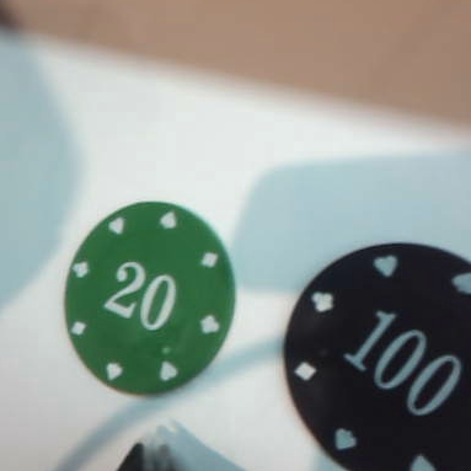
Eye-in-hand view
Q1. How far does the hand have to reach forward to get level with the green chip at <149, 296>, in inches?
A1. 1.1 in.

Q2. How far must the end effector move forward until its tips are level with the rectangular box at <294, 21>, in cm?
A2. 5.4 cm.

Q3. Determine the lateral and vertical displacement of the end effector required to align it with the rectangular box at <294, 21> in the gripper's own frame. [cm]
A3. Right by 2.6 cm, up by 5.9 cm.

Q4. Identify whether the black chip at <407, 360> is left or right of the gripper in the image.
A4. Right.

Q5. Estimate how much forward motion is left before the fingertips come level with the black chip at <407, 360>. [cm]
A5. 0.5 cm.

